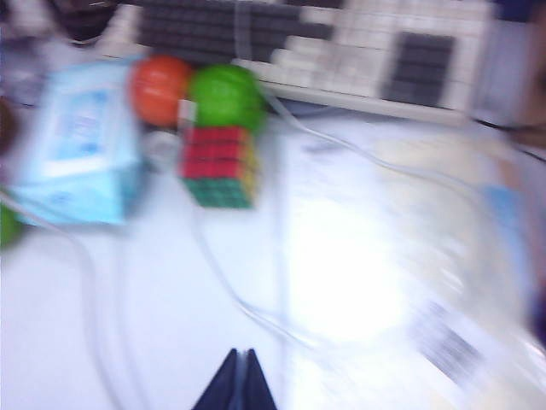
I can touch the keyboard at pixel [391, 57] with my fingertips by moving 5 inches right, 0 inches up and 14 inches forward.
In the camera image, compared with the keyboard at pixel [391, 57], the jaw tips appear lower.
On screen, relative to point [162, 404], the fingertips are higher.
